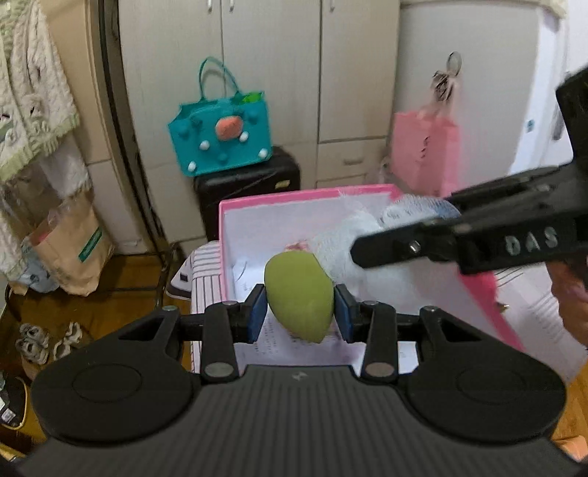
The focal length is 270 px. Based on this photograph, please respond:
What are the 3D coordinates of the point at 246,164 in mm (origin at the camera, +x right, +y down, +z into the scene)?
(-162, -197, 846)

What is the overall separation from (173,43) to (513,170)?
42.44 inches

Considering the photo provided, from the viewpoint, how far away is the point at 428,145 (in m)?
0.801

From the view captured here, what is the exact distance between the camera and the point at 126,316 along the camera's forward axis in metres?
0.960

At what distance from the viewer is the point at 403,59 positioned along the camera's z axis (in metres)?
0.923

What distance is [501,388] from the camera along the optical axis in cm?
4.3

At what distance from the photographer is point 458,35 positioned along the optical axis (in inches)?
23.59

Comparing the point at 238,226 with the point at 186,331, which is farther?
the point at 238,226

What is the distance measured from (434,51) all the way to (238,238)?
950 mm

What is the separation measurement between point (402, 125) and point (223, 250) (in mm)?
885

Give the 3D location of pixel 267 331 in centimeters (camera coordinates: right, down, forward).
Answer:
(-3.1, 11.0, 27.4)

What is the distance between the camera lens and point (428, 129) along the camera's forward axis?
786 mm

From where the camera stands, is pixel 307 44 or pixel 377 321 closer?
pixel 377 321

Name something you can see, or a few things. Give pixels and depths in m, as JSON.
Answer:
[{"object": "paper bag", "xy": [70, 250], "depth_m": 0.749}, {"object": "pink box", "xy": [257, 200], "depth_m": 0.280}, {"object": "green egg-shaped sponge", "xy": [298, 293], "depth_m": 0.132}, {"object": "teal bag", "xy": [220, 143], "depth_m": 0.763}, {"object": "pink bag", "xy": [426, 154], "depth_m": 0.817}, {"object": "black case", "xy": [246, 183], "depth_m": 0.831}]

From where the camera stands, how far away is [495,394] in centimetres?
4.3

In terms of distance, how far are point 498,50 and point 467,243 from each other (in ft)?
2.583

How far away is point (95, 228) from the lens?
0.893 metres
